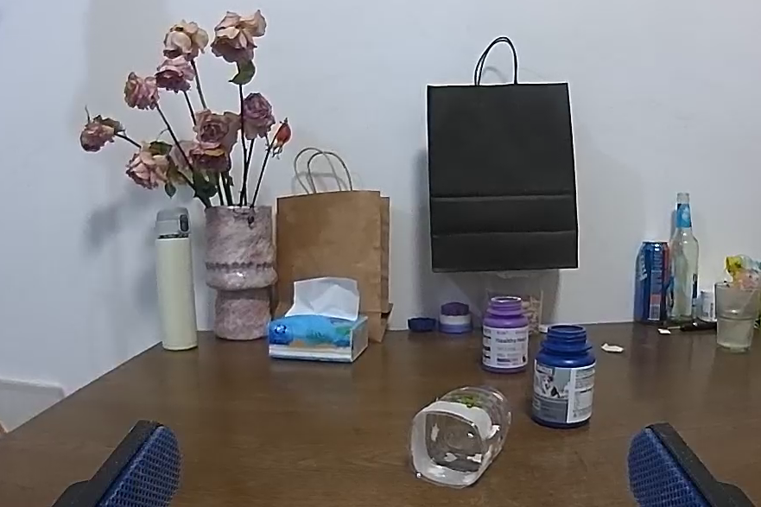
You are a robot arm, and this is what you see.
How wide must the gripper open to fit around the blue bottle? 6.3cm
Find the distance between the flower vase and the camera. 88.7cm
Give me the depth of the tissue box located at (298, 334). 77.5cm
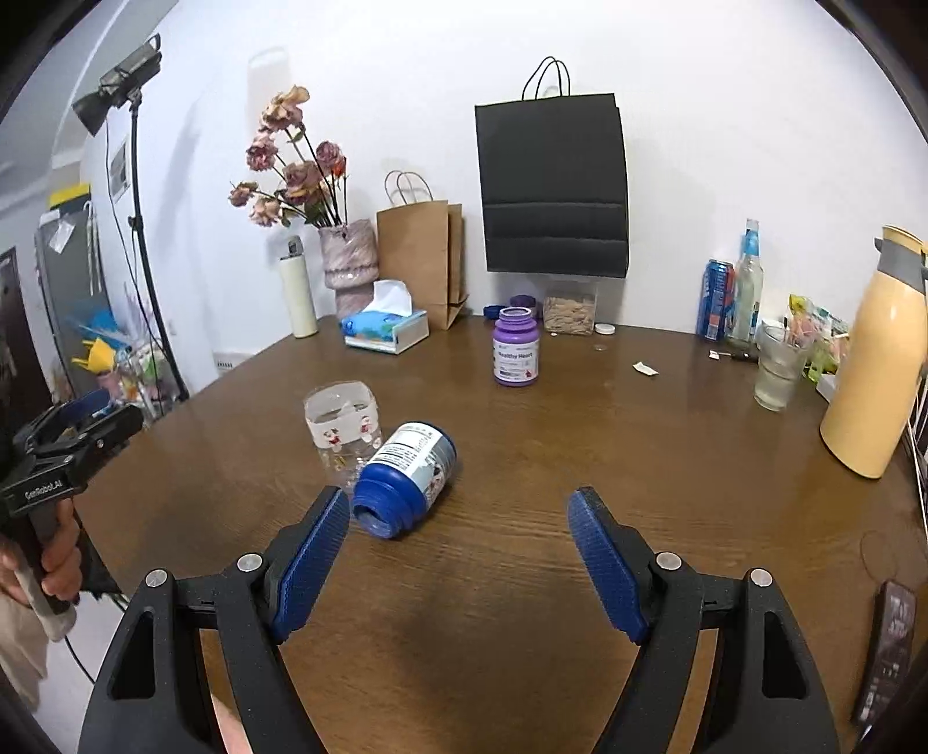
Find the distance between the blue bottle located at (401, 482) and the camera. 25.8cm
Give me the depth of the purple jar located at (517, 336). 45.3cm
